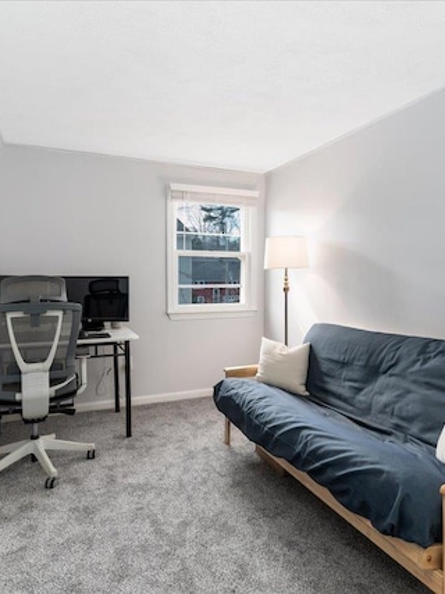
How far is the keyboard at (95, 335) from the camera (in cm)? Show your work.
Edge pixels: (79, 336), (110, 334)
True size ≈ 24.1 cm
Apparent size = √((110 - 79)² + (336 - 334)²) = 31 px
Focal length ≈ 440 px
Distance = focal length × true size / apparent size = 440 × 24.1 / 31 = 342.1 cm
